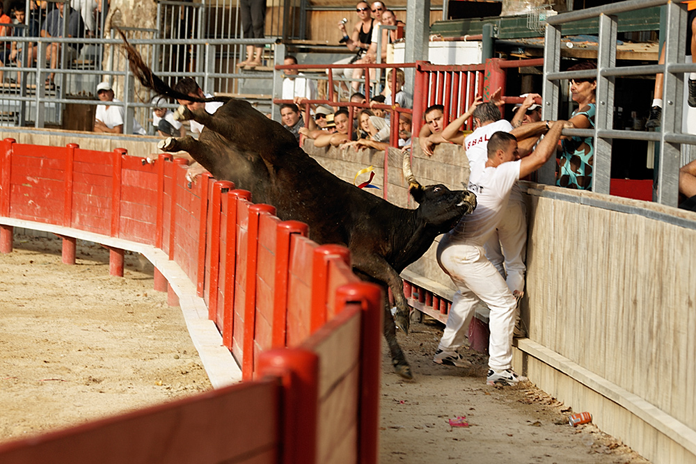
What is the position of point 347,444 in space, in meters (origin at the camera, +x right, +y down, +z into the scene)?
(0.00, 0.60, 5.00)

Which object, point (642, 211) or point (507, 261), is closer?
point (642, 211)

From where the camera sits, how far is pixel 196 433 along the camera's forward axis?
3510mm

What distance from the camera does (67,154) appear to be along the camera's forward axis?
2305 centimetres

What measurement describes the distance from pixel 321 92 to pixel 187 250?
13.5 meters

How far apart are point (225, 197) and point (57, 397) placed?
6.25 ft

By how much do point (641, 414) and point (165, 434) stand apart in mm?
5837

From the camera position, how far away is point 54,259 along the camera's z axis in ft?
78.0

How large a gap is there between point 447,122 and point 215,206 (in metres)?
4.16

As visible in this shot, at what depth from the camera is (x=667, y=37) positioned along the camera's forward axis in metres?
9.33

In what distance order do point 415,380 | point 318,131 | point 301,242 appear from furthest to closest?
point 318,131
point 415,380
point 301,242

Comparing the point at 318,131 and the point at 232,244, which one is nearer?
the point at 232,244

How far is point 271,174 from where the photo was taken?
13852 mm

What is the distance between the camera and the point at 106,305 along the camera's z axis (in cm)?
1744

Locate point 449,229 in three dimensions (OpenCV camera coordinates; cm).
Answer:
(75, -2, 1310)

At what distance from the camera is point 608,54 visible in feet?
35.5

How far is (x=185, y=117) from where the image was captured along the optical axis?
12789 millimetres

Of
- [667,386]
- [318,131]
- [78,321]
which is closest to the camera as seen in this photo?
[667,386]

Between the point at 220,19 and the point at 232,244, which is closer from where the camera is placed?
the point at 232,244

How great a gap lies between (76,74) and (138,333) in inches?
663

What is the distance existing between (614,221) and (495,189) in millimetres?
2185

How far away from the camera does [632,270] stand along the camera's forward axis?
9.51 meters

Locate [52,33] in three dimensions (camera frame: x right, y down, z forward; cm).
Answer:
(-563, -379, 3381)
